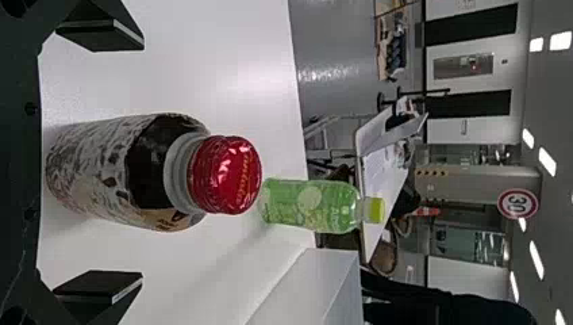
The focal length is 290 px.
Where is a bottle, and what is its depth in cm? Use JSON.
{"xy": [142, 172], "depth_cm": 13.3}
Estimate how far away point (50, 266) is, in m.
0.179
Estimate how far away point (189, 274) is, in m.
0.278
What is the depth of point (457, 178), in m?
6.881
